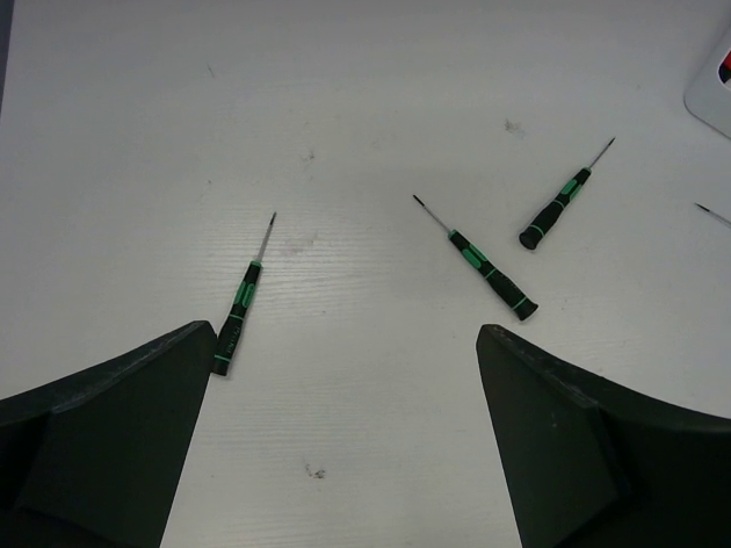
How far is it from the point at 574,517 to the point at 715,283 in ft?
1.387

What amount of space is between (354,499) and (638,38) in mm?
516

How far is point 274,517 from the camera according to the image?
34.3 centimetres

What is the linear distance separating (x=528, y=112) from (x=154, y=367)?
16.77 inches

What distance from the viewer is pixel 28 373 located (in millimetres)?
360

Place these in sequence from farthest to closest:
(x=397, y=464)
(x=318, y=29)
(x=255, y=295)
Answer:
1. (x=318, y=29)
2. (x=255, y=295)
3. (x=397, y=464)

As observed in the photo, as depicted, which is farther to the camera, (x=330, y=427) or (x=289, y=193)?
(x=289, y=193)

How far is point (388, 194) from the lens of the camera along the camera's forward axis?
1.341 ft

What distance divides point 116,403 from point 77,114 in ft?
1.401

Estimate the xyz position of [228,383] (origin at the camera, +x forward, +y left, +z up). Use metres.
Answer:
(0.365, 0.111, -0.089)

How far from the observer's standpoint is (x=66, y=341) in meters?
0.367

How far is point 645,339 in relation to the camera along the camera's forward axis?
38.8 centimetres

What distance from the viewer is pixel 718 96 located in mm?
414

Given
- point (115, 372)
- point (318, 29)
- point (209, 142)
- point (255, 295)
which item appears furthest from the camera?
point (318, 29)

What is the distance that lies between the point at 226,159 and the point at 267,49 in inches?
4.79

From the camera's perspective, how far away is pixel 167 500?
11.5 cm

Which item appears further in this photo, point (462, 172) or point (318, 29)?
point (318, 29)

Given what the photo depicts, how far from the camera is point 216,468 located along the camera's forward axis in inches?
13.76

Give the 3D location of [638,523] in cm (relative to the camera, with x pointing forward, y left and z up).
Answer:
(6.7, -4.1, -3.7)

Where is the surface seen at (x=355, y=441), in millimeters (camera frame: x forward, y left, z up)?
(359, 8, -134)

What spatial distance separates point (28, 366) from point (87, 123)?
0.221 m

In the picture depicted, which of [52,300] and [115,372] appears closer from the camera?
[115,372]

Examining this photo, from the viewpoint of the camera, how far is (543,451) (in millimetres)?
98
